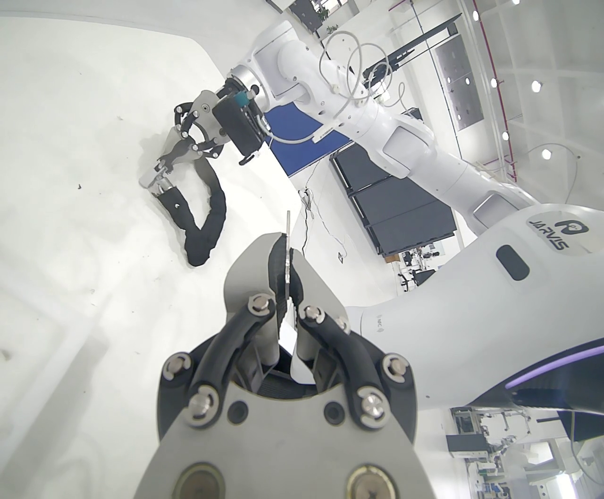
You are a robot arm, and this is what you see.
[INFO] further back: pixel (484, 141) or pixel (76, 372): pixel (484, 141)
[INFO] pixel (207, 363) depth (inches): 2.7
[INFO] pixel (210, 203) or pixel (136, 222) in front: pixel (136, 222)
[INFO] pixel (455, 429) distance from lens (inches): 170.1
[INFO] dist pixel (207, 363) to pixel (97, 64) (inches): 20.4
